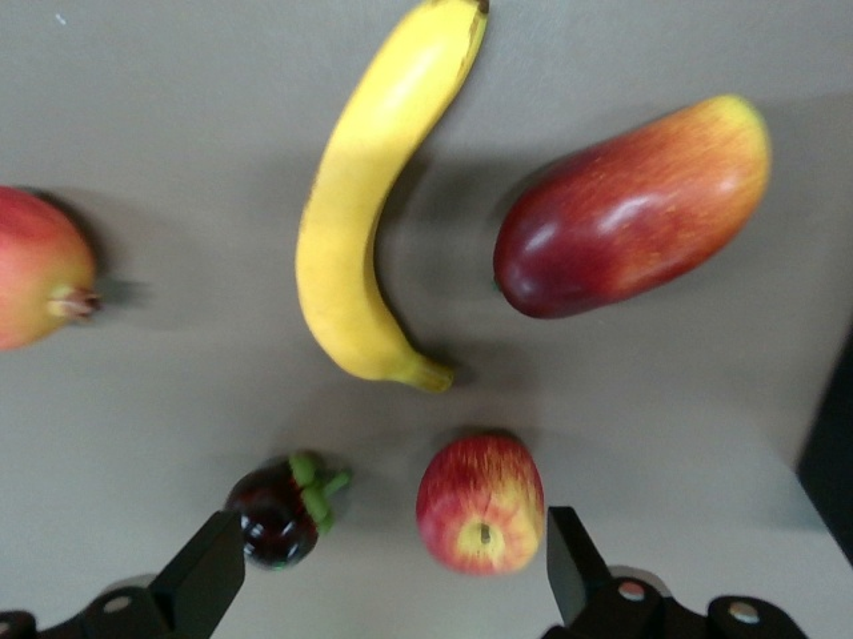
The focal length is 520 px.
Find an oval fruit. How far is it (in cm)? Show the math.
Position in the image: (633, 205)
Opposite edges: (494, 270), (771, 155)
Span in the image = √((771 - 494)² + (270 - 155)²) = 300 px
Actual span ≈ 11.6 cm
Depth = focal length · actual span / span in the image = 520 · 11.6 / 300 = 20.1 cm
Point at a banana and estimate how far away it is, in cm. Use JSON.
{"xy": [367, 225], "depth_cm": 22.7}
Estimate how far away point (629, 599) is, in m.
0.10
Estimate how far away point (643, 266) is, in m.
0.20
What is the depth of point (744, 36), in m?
0.21
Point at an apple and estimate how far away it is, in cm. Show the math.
Position in the image: (483, 502)
Opposite edges: (481, 433), (481, 574)
Span in the image = 574 - 433 = 141 px
Actual span ≈ 7.4 cm
Depth = focal length · actual span / span in the image = 520 · 7.4 / 141 = 27.3 cm
